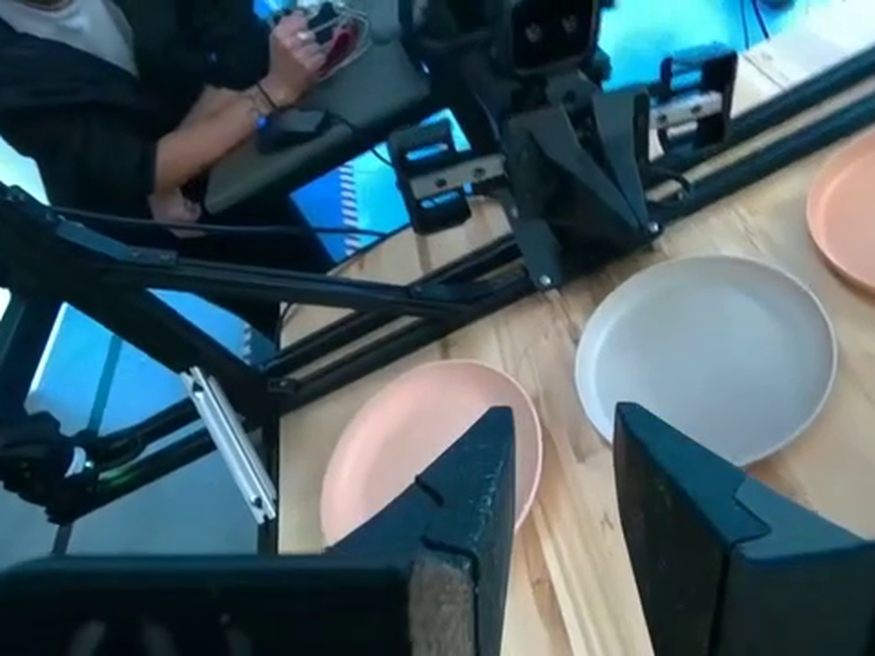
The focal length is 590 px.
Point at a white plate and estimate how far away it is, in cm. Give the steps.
Pixel: (706, 345)
Edge pixels: (583, 330), (832, 379)
Apparent size = sqrt((832 - 583)**2 + (379 - 330)**2) = 254 px
Physical size ~ 18.7 cm
Distance from the camera = focal length * physical size / apparent size = 590 * 18.7 / 254 = 43.4 cm
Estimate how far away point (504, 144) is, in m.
0.29
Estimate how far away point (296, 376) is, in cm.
62.5
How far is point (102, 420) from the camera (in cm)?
226.0
